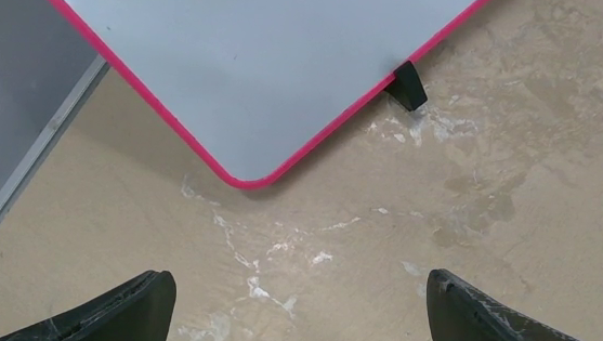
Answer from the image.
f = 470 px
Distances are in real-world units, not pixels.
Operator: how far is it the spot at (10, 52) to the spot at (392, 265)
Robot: 313 mm
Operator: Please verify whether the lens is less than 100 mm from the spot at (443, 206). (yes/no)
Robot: No
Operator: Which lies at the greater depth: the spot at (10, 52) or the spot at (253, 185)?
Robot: The spot at (10, 52)
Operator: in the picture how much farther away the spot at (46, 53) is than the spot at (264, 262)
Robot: 58 mm
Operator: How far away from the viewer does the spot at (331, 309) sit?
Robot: 299 mm
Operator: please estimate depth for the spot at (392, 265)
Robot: 301 mm
